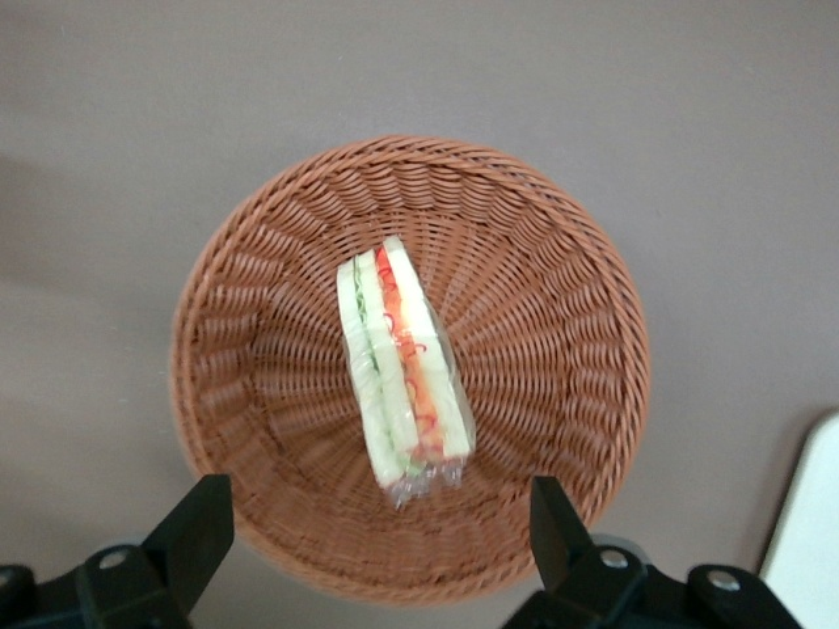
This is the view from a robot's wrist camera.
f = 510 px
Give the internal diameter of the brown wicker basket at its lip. 27.3 cm
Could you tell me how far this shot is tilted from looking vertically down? 6°
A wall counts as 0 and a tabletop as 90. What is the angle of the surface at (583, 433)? 26°
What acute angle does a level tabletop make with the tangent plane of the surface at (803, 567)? 0°
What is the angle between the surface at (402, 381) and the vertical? 67°
